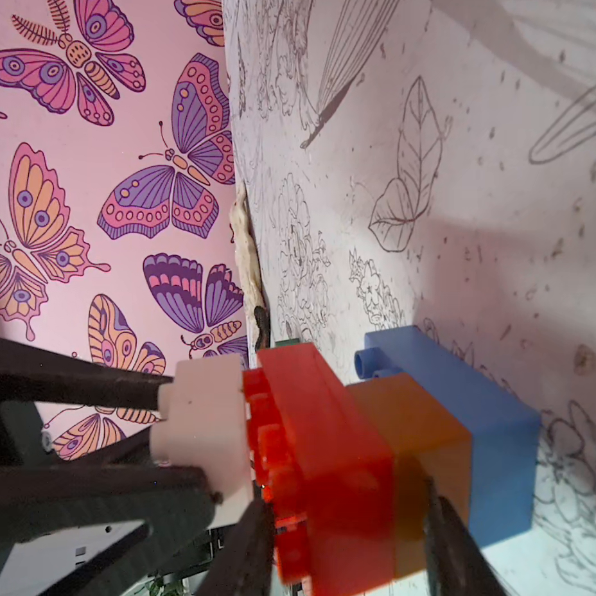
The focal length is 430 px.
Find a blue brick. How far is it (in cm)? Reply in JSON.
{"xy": [501, 423], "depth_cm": 10.1}
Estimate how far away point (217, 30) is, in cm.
66.1
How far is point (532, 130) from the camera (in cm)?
9.7
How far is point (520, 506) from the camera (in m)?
0.107
